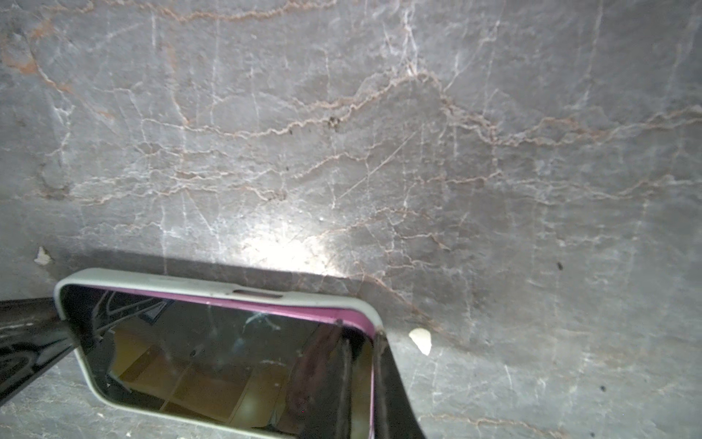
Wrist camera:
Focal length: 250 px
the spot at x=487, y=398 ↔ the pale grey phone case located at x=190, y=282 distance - 6 inches
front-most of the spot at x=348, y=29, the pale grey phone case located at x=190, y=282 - The spot at x=348, y=29
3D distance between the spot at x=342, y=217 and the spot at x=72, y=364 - 7 inches
